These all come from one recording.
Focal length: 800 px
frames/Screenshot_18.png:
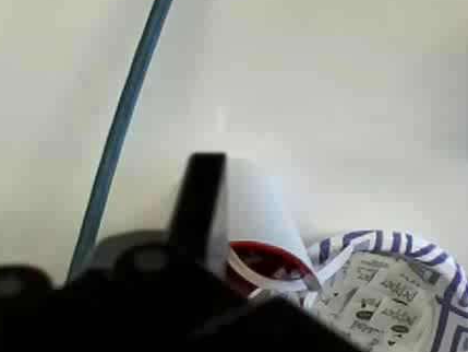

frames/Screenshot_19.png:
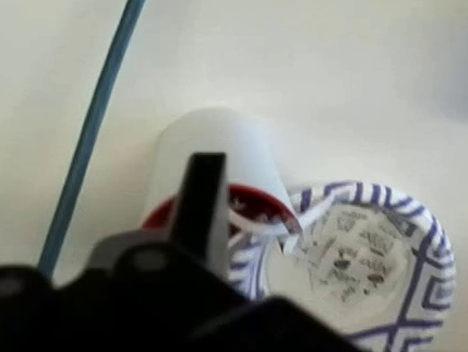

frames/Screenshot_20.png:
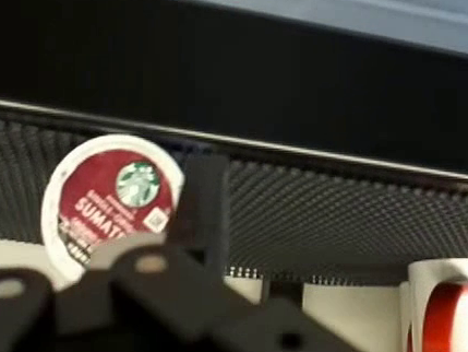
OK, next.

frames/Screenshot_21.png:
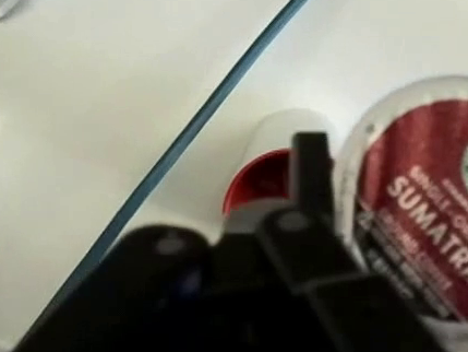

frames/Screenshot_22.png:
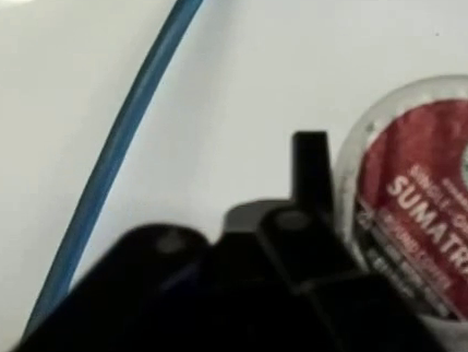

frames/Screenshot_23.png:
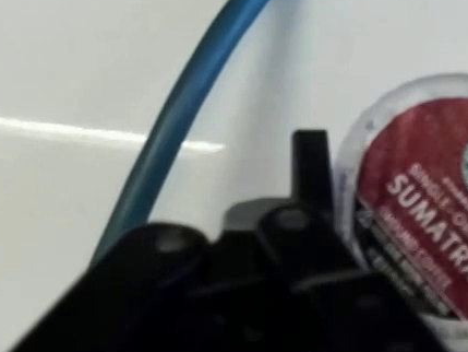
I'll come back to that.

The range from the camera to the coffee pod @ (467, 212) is 14 cm.
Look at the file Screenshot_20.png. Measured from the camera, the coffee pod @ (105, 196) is 26 cm away.
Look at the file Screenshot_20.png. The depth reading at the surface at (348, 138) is 27 cm.
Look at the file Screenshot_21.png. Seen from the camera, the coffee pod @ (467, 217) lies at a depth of 14 cm.
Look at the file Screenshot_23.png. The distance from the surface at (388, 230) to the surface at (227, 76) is 10 cm.
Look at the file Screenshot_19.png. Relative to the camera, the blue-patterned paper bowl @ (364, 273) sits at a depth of 54 cm.
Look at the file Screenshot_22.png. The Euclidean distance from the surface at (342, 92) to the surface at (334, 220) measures 19 cm.
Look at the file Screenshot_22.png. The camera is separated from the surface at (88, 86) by 33 cm.
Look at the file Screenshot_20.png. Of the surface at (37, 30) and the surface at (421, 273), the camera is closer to the surface at (37, 30).
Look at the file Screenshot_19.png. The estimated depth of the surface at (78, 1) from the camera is 45 cm.
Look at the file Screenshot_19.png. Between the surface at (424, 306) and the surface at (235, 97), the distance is 19 cm.
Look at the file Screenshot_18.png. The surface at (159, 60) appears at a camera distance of 45 cm.
